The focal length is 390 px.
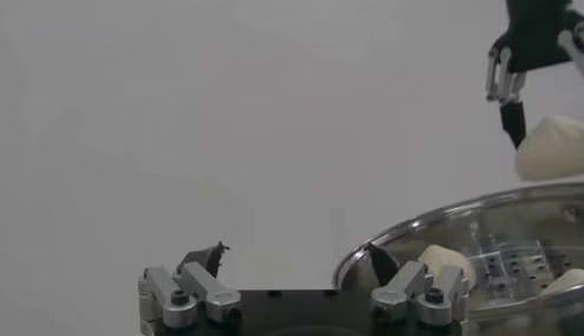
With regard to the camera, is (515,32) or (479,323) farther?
(515,32)

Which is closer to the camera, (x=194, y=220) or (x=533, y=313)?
(x=533, y=313)

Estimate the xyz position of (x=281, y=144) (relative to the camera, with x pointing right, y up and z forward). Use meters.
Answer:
(-0.018, 0.039, 0.647)

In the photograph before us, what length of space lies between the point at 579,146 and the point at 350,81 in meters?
0.375

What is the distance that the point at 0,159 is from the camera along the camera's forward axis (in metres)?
0.565

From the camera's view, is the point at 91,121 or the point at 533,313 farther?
the point at 91,121

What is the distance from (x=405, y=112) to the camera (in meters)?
0.684

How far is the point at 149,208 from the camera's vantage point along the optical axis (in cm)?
60.9

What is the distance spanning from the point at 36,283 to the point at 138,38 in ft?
1.363

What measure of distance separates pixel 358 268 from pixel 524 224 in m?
0.204

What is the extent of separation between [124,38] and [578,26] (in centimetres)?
58.0

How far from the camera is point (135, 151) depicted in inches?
23.76

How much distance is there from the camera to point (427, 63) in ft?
2.258

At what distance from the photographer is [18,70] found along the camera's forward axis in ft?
1.866

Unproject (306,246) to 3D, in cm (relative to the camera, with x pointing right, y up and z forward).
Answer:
(2.3, -13.3, 66.1)

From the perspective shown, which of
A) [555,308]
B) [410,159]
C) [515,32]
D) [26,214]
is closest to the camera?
[555,308]

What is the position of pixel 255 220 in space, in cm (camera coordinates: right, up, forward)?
(-6.1, -8.8, 64.3)

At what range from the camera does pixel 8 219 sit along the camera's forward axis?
0.567 meters

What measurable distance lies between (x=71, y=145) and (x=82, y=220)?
11.8cm

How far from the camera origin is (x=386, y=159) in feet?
2.233

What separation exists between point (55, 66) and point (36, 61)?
0.028 metres

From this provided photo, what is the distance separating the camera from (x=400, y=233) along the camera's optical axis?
1.629ft

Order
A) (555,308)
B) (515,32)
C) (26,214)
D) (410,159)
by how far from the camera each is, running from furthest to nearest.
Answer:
(410,159), (26,214), (515,32), (555,308)
